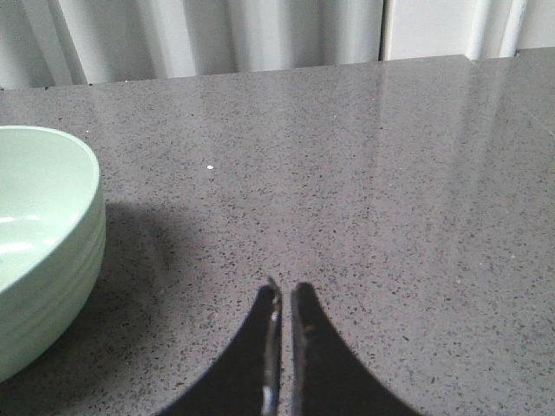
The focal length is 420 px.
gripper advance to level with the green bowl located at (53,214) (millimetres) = 198
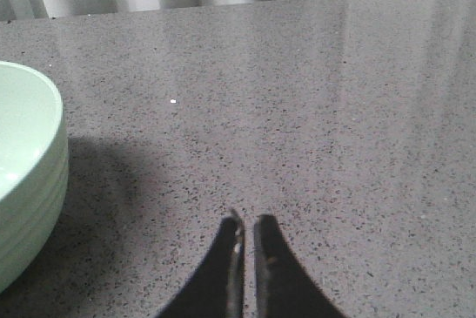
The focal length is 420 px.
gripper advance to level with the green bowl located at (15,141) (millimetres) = 197
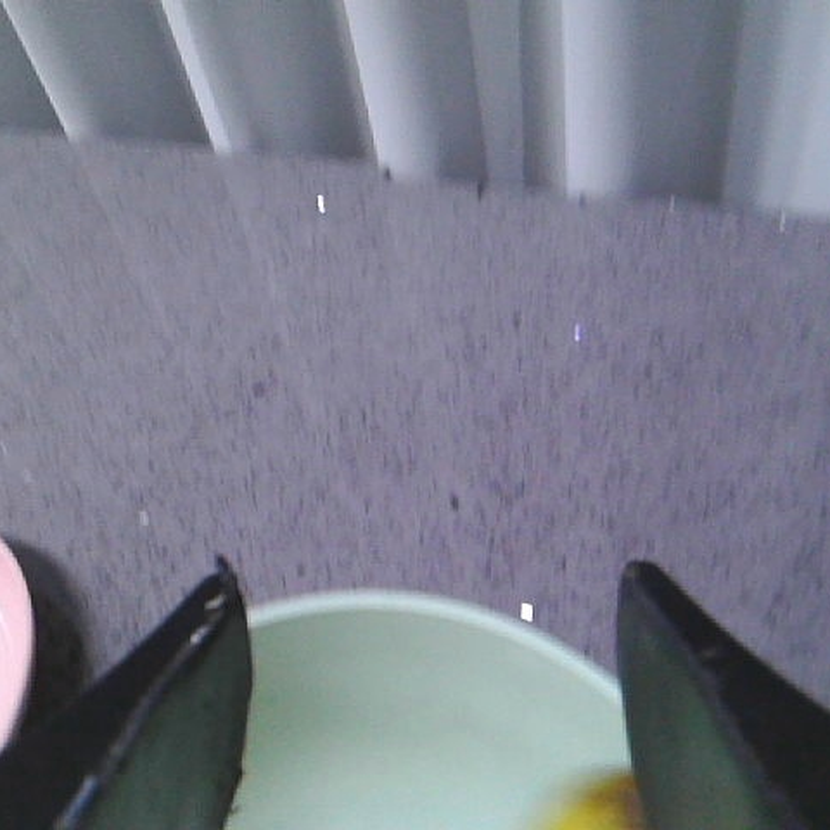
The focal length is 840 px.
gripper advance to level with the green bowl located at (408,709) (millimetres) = 89
